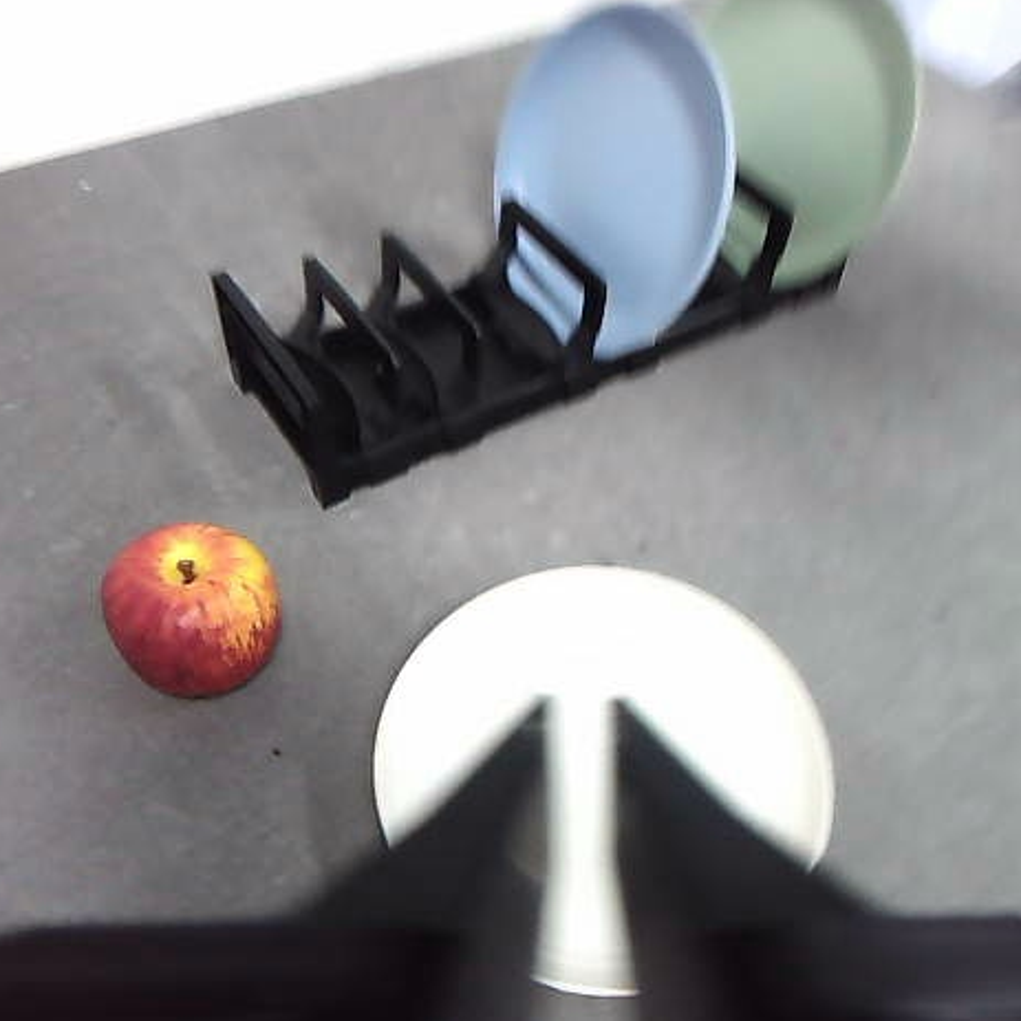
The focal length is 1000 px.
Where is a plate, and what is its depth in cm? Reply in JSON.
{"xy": [616, 148], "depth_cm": 61.5}
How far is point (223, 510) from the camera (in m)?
0.547
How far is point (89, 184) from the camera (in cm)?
72.7
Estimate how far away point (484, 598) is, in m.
0.512
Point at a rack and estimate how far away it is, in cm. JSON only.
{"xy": [384, 389], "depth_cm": 58.4}
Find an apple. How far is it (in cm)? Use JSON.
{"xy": [190, 598], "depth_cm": 43.4}
